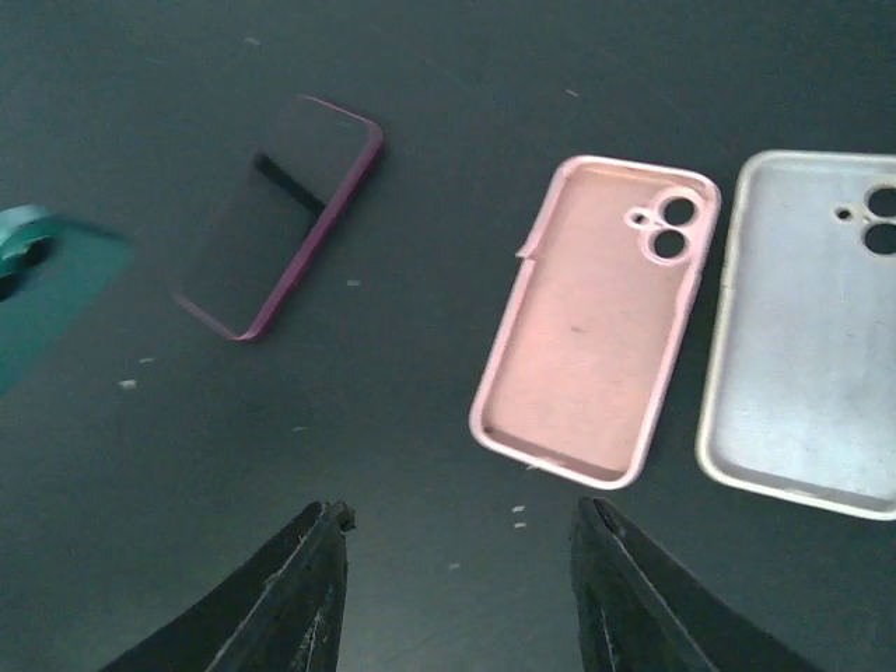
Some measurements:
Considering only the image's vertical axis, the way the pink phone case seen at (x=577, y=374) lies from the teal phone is down.
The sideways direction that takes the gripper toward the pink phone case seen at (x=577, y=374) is right.
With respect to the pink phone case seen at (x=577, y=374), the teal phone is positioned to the left in the frame.
